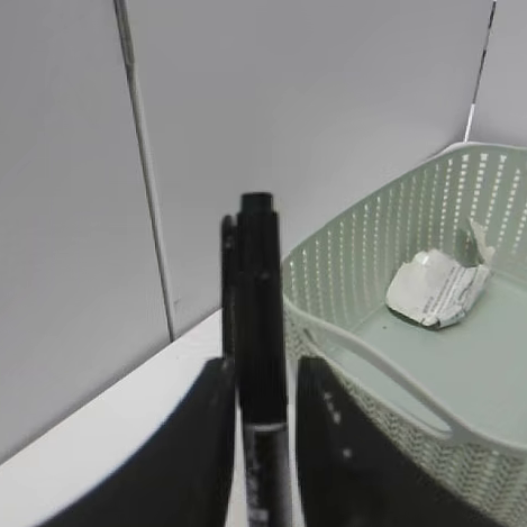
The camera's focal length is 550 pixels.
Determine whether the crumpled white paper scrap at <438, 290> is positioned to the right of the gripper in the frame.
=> yes
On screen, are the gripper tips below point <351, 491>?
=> no
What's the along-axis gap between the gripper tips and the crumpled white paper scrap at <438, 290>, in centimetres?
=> around 21.8 centimetres
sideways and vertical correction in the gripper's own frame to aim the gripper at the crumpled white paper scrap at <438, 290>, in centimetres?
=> 11.4 centimetres right; 7.7 centimetres down
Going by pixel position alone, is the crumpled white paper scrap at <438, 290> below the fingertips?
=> no
